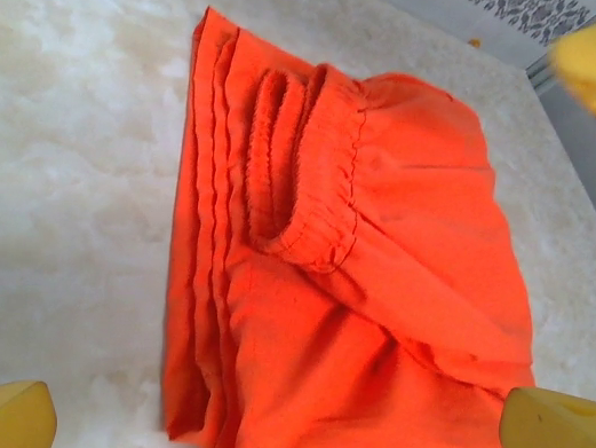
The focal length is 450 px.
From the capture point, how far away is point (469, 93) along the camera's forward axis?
0.58m

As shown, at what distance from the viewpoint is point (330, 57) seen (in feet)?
1.42

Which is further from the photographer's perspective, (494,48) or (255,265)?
(494,48)

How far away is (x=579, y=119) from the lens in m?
0.73

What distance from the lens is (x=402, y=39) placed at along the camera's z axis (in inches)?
21.29

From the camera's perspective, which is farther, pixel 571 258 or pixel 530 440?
pixel 571 258

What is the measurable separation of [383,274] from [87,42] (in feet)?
0.76

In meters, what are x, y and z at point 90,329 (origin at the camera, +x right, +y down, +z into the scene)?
(-0.096, 0.049, 0.202)

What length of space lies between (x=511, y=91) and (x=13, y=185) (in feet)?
2.17

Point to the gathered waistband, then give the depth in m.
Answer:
(310, 195), 0.265 m

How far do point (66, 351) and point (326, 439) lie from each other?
135mm

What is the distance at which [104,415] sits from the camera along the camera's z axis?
0.19m

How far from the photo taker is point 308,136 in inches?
11.47

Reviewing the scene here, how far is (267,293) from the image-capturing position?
0.26 meters

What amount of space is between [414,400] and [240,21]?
32.0 centimetres

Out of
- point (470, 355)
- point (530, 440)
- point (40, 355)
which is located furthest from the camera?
point (470, 355)

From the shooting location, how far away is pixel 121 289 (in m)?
0.22

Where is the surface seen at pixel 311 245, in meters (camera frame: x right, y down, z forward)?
(0.007, 0.012, 0.252)
